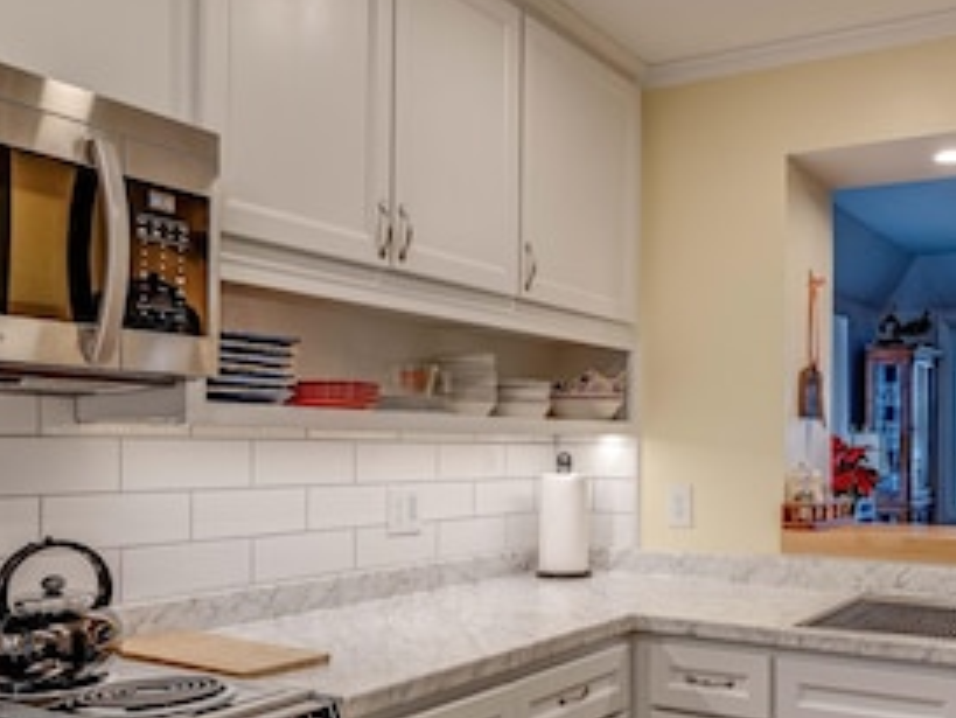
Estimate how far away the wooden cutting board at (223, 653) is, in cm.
191.9
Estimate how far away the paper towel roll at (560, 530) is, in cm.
306.4
